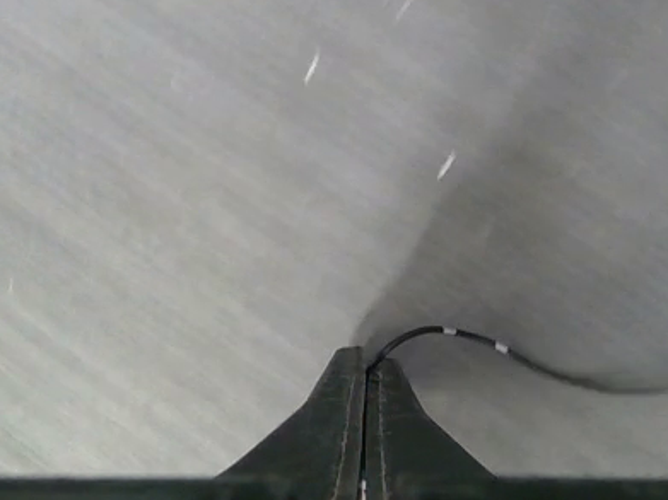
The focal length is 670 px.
**So how far away from us is the spot at pixel (320, 106) in this picture?**
14.4 centimetres.

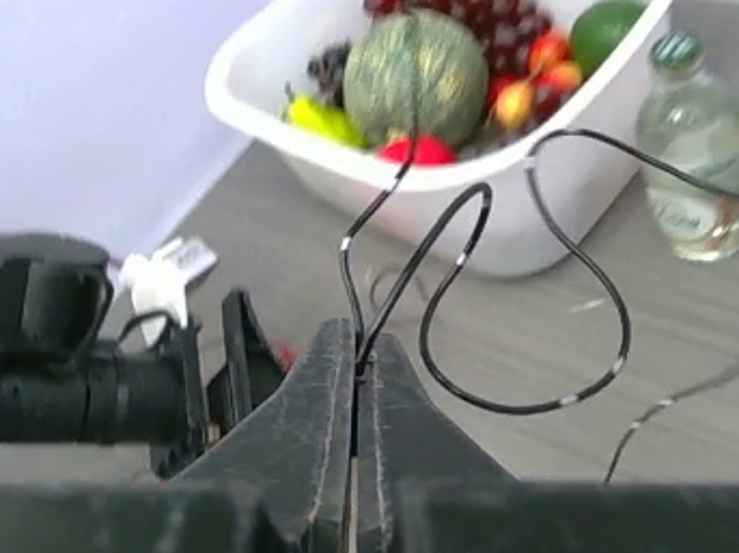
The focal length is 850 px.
**So how far away from us is the spot at pixel (423, 188) in this picture?**
51.6 centimetres.

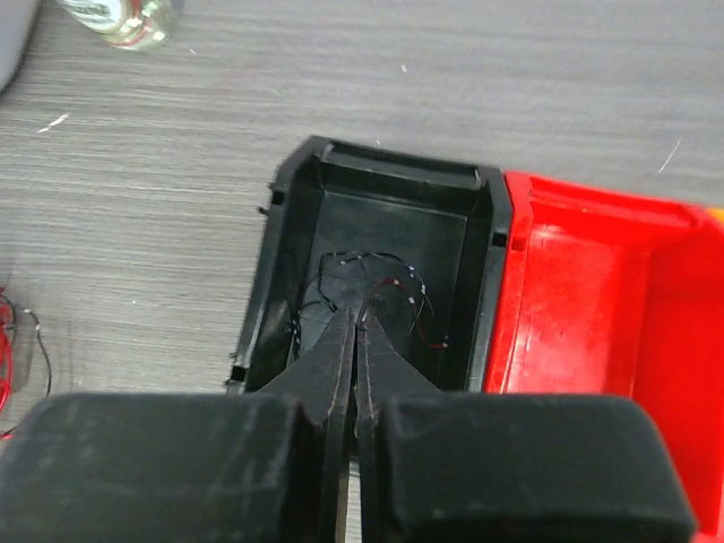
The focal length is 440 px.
**So how far away from us is the spot at pixel (232, 126) in this picture?**
31.1 centimetres.

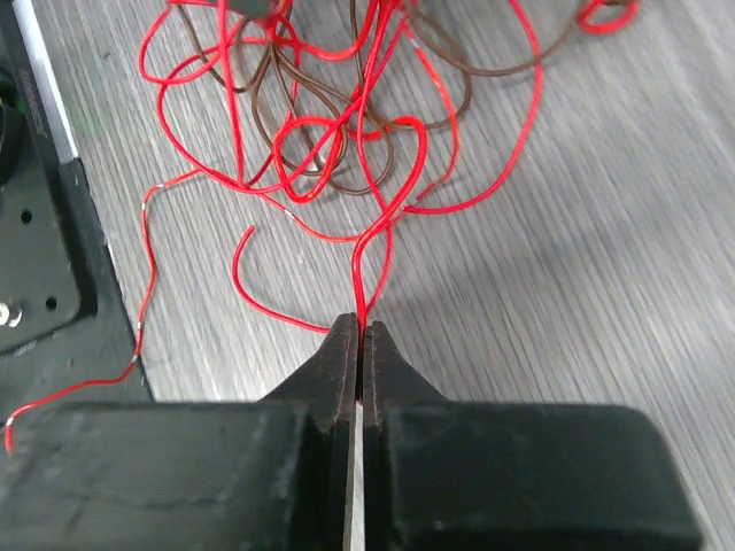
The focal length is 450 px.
**So how far away from us is the spot at pixel (465, 212) in this picture?**
15.6 centimetres.

